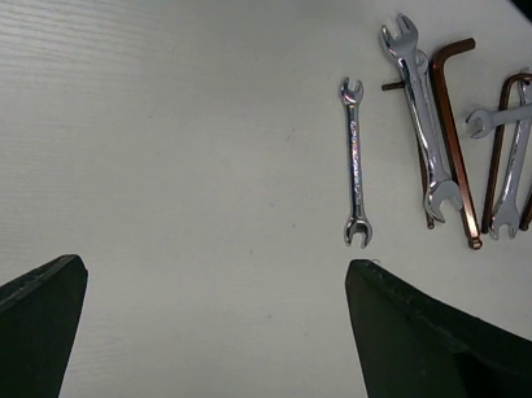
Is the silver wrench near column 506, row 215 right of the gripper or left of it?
Right
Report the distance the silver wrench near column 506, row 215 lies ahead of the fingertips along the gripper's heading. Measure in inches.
7.9 in
